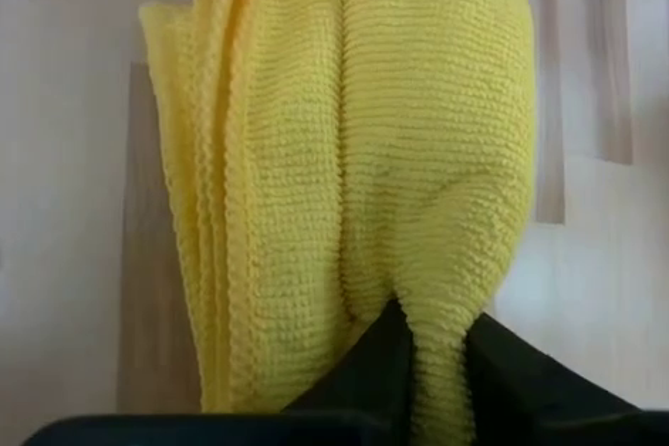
### How far sideways must you move the gripper to be aligned with the yellow towel at (344,87)? A rough figure will do.
19 millimetres to the left.

### What advance is still needed to bring the fingertips level with the yellow towel at (344,87)? A rough figure will do.
6 millimetres.

### Looking through the wrist camera, do I go up or down to face the yellow towel at (344,87) head-on?
[A] down
[B] up
B

